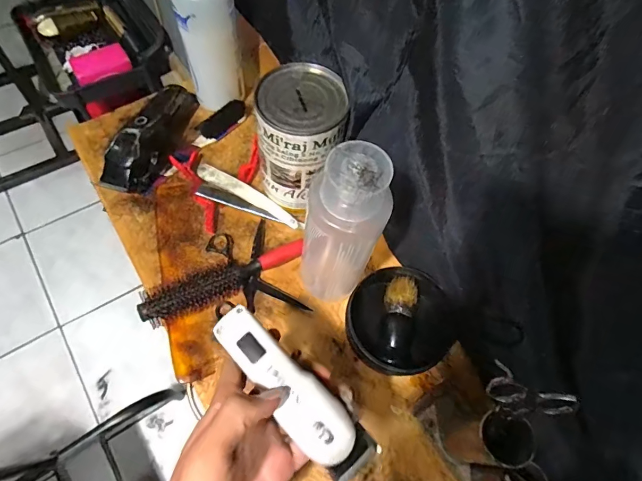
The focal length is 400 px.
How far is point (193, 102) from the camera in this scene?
1.677ft

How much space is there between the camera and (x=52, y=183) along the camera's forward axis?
1664 millimetres

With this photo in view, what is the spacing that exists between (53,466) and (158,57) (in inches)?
39.72

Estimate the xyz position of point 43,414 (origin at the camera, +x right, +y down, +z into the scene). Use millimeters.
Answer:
(-829, 519, 1157)

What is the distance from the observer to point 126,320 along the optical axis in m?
1.260

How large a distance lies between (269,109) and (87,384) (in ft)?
3.956

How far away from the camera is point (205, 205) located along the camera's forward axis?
1.481 feet

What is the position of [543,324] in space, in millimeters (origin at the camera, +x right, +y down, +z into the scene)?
(157, 59, 292)

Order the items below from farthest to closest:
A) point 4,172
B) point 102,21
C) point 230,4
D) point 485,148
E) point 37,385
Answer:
point 4,172 > point 37,385 > point 102,21 > point 230,4 > point 485,148

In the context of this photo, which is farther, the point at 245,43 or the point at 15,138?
the point at 15,138

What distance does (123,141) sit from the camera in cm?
43.4

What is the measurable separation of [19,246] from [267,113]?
1.456 metres

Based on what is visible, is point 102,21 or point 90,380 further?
point 90,380

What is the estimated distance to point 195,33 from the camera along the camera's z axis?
0.424 meters

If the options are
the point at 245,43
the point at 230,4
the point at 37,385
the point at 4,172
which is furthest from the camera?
the point at 4,172

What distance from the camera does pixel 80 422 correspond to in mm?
1150

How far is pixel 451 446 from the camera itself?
1.173 feet

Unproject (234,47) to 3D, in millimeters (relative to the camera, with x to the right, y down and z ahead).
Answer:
(-100, -223, 458)

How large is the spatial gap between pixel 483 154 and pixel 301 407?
0.203 m

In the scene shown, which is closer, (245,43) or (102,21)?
(245,43)

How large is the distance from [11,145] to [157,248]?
167.7cm

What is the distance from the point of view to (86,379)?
1.200 metres

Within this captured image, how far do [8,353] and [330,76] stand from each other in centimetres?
141.5
